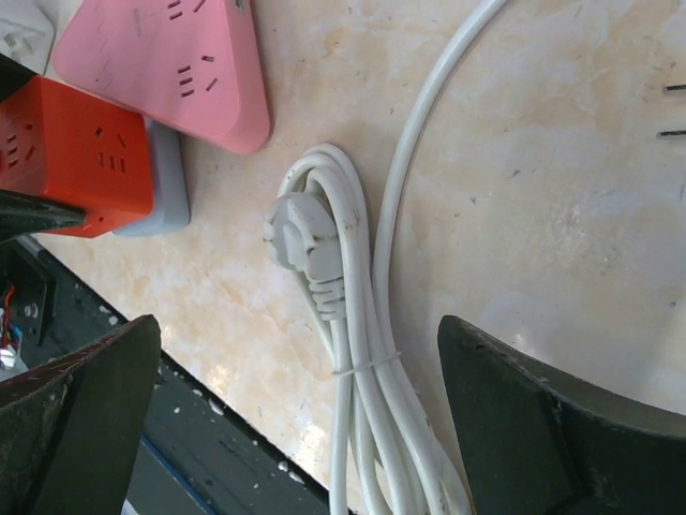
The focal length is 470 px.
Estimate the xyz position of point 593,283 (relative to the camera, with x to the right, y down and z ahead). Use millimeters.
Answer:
(86, 9, 164)

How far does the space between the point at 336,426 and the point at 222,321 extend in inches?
4.36

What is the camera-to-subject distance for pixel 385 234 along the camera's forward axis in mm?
202

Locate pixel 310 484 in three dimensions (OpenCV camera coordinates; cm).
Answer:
(-1.7, 11.7, 23.8)

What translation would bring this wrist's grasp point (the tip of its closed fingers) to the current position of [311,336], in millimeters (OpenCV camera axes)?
(-2, 18, 86)

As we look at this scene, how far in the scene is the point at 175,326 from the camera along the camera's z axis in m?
0.300

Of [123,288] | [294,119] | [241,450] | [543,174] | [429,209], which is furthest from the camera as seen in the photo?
[123,288]

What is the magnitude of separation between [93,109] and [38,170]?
0.145 ft

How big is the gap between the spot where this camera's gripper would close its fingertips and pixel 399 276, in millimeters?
71

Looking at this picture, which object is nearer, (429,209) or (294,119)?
(429,209)

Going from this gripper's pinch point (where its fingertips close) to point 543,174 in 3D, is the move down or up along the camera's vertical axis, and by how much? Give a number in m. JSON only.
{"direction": "up", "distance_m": 0.051}

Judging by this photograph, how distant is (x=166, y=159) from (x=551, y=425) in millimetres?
255

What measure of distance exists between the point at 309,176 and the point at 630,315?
0.431 feet

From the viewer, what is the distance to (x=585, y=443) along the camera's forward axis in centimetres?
7.4

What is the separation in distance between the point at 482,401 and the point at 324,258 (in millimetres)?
91

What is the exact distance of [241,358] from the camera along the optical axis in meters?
0.264

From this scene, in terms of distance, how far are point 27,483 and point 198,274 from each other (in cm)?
21.7

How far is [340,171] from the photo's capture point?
8.07 inches

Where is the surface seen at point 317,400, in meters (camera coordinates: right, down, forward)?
(-0.013, 0.072, 0.233)

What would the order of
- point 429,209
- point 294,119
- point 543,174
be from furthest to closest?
point 294,119
point 429,209
point 543,174

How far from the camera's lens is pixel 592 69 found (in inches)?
6.41

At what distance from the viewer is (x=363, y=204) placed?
0.205m

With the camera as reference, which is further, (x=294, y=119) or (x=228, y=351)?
(x=228, y=351)

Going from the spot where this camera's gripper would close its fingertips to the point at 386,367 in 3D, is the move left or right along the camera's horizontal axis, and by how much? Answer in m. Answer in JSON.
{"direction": "right", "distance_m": 0.031}

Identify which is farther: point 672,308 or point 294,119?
point 294,119

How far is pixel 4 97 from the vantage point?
0.697ft

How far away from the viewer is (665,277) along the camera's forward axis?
15.3cm
